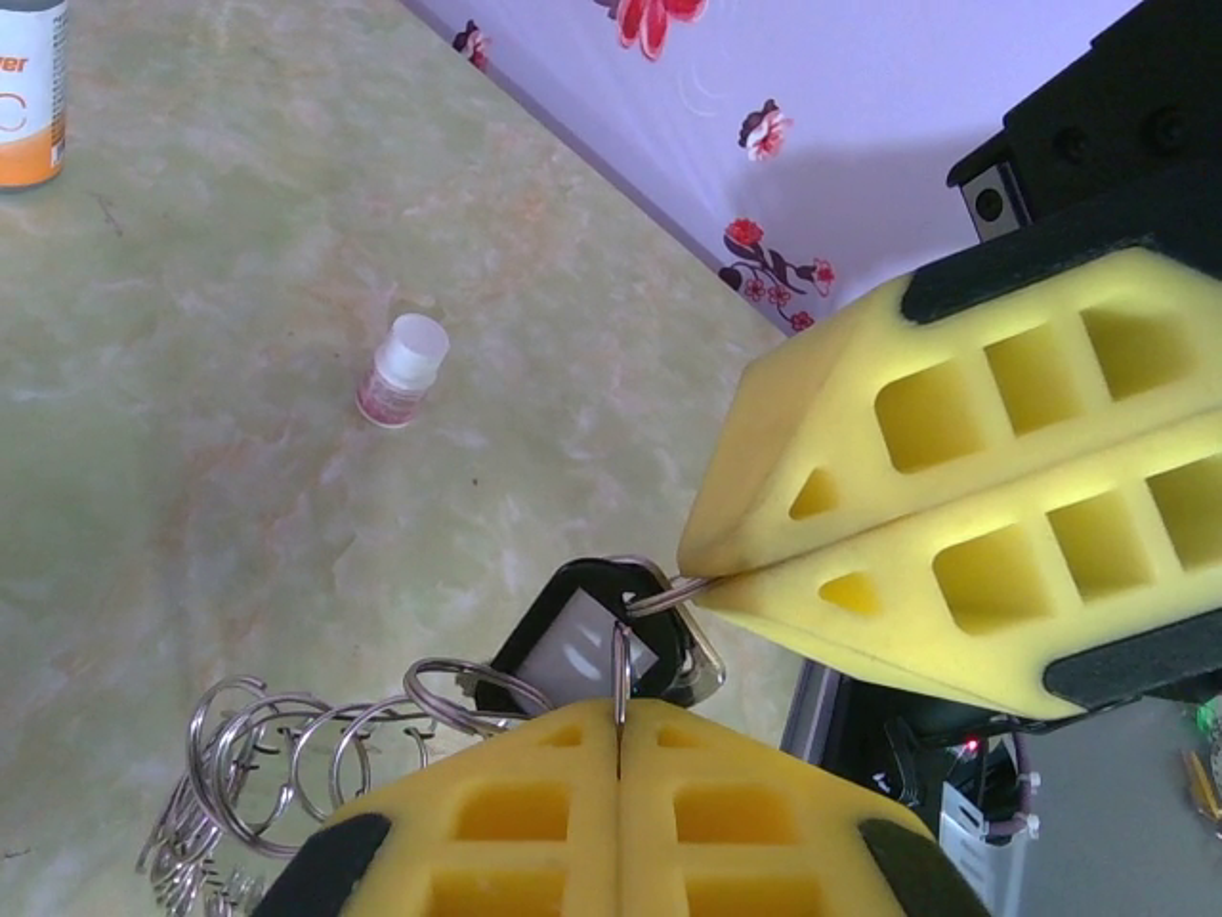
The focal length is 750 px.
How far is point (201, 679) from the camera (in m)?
0.25
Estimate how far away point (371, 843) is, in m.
0.06
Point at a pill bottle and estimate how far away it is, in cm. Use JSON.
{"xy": [409, 358], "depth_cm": 32.2}
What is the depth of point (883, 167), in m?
0.58
